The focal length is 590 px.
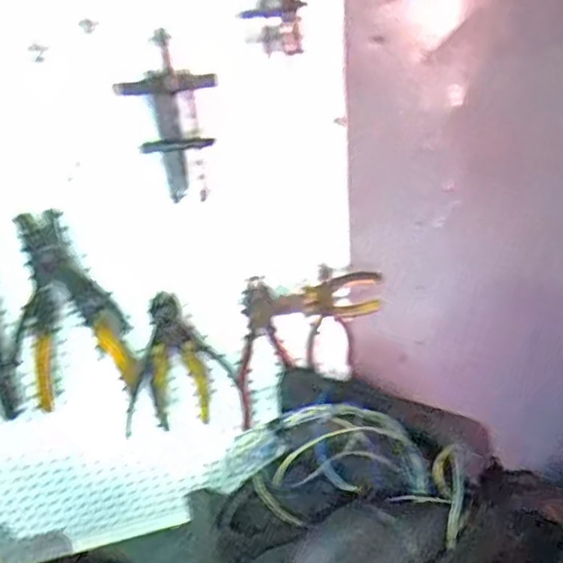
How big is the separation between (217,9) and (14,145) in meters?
0.23

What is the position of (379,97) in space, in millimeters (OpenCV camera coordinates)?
(118, -222, 718)

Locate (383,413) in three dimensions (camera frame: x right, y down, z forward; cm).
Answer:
(11.2, 14.5, 64.8)

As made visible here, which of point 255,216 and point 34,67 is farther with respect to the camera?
point 255,216

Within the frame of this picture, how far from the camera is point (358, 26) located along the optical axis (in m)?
0.65

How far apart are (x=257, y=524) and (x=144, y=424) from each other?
7.39 inches

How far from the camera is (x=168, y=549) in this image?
86.1 cm

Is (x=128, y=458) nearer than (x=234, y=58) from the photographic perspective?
No

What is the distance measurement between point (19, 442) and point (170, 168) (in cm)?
37.6

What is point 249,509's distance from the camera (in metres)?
0.66

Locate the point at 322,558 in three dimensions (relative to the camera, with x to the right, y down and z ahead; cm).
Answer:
(3.6, 24.0, 51.1)

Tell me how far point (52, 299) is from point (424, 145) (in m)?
0.46

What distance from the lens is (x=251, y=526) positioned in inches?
25.64

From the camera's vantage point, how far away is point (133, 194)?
0.61 metres

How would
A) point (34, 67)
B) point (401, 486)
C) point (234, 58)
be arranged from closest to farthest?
1. point (34, 67)
2. point (234, 58)
3. point (401, 486)

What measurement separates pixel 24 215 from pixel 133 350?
19.5cm

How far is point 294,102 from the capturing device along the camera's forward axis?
2.060 feet

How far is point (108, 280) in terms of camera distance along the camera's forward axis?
25.13 inches

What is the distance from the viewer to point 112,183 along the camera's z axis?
59.7cm

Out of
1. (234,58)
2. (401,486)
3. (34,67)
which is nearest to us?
(34,67)

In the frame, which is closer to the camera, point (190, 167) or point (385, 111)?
point (190, 167)

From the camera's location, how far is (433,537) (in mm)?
507

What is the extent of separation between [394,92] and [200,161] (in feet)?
0.83
